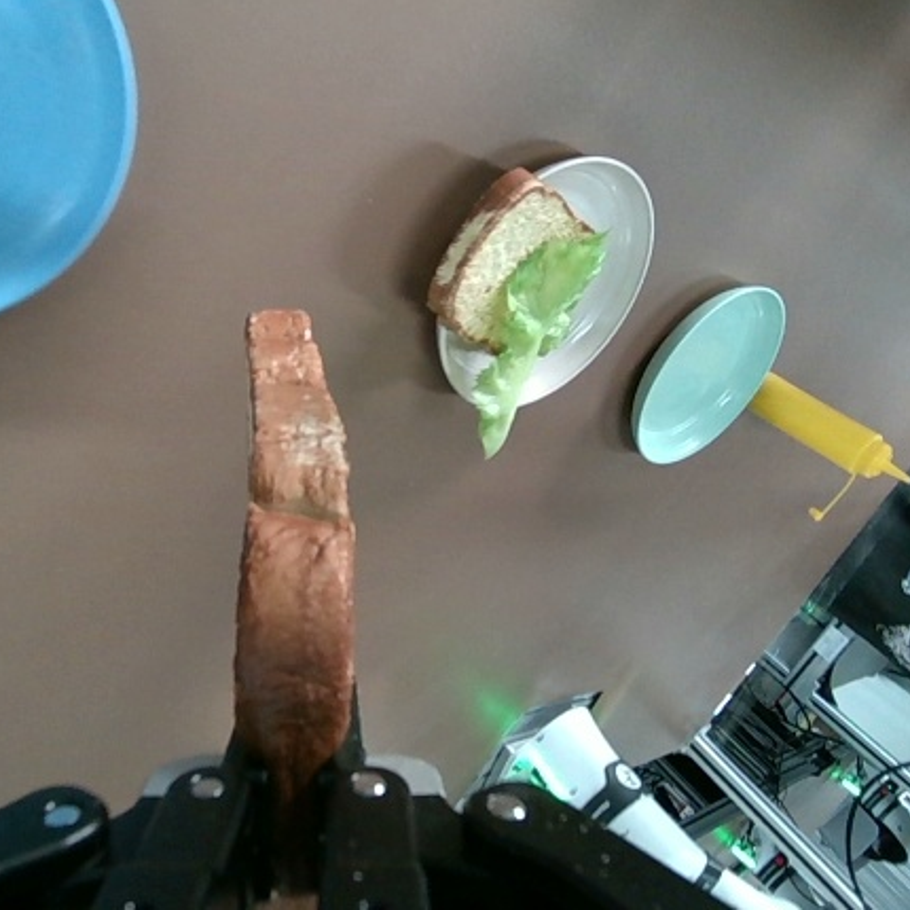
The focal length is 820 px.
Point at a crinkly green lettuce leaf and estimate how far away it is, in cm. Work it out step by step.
Position in the image: (551, 280)
Opposite edges: (480, 427), (570, 241)
Size in pixels = sqrt((570 - 480)^2 + (427 - 241)^2) = 207 px
Physical size: about 13.8 cm
Distance from the camera = focal length * physical size / size in pixels = 820 * 13.8 / 207 = 54.7 cm
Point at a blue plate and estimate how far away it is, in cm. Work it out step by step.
Position in the image: (716, 358)
Opposite edges: (638, 440), (780, 298)
Size in pixels = sqrt((780 - 638)^2 + (440 - 298)^2) = 201 px
Physical size: about 19.0 cm
Distance from the camera = focal length * physical size / size in pixels = 820 * 19.0 / 201 = 77.5 cm
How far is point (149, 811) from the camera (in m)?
0.12
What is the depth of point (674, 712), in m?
1.47
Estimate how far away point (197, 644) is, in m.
0.64
